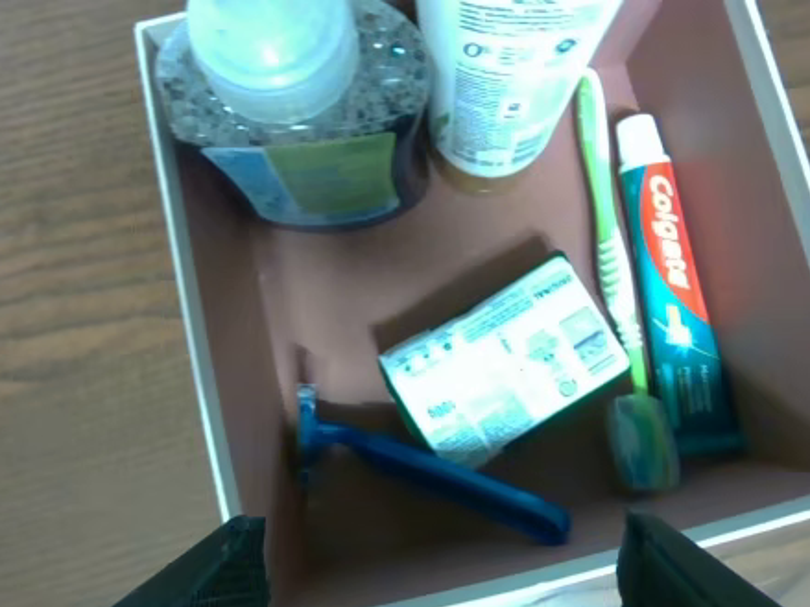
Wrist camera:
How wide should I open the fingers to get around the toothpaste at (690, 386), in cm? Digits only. 2.4
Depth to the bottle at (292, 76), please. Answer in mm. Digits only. 149
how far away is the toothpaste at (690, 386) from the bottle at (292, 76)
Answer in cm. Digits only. 19.2
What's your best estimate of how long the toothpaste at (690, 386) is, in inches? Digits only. 5.7
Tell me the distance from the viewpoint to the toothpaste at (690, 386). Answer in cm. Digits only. 24.6
